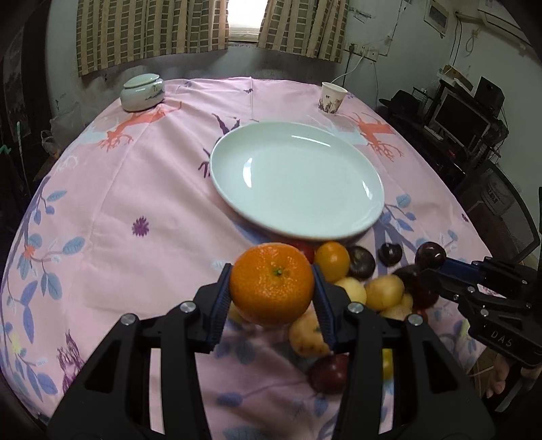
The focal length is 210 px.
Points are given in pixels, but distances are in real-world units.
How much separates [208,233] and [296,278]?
0.520ft

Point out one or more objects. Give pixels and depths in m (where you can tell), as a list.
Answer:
- paper cup [332,98]: 0.464 m
- chair [501,210]
- empty white oval plate [298,179]: 0.303 m
- lidded white jar [142,92]: 0.396 m

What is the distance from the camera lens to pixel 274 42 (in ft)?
2.601

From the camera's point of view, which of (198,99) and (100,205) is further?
(198,99)

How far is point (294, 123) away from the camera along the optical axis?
36.5cm

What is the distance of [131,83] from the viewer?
380mm

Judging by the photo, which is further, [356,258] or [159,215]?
[159,215]

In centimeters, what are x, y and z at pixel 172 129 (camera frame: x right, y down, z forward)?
(-19.6, -17.2, 35.9)

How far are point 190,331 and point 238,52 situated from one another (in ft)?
4.084

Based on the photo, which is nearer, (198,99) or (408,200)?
(408,200)

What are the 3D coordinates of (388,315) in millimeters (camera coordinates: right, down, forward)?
(113, 97, 161)

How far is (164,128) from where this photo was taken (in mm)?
364

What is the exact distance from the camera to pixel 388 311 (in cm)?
16.3

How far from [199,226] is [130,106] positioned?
0.459m

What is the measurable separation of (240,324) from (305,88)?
2.393 ft

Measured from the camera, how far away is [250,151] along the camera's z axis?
1.059ft

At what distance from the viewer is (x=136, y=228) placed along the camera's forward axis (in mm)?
216

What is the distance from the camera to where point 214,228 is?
0.234m
